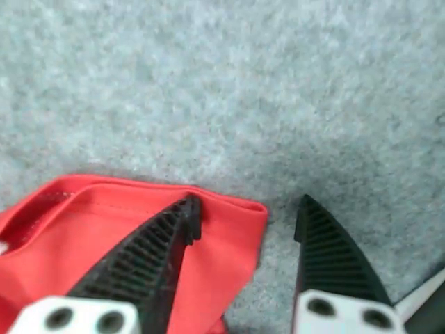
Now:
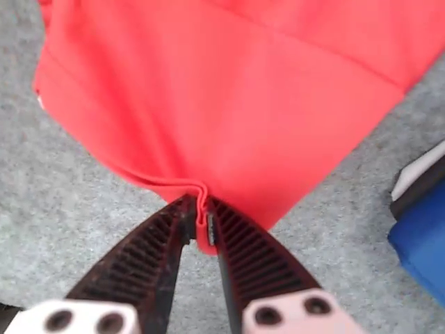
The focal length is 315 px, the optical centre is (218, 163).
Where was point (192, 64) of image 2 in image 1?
hidden
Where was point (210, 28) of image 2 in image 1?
hidden
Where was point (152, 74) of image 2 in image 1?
hidden
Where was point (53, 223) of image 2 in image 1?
out of view
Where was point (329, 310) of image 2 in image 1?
on the gripper
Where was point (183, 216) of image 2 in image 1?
on the gripper
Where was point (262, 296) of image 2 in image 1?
on the gripper
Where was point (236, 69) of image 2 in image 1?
hidden
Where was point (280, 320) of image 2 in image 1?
on the gripper
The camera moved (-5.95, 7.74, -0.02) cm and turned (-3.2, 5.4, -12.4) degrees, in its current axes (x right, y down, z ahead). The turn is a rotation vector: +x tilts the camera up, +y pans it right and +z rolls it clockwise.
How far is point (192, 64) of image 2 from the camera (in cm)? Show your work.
Same point in image 1: hidden, so can't triangulate
Depth ≈ 13.1 cm
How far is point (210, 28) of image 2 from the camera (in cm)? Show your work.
Same point in image 1: hidden, so can't triangulate
Depth ≈ 12.5 cm
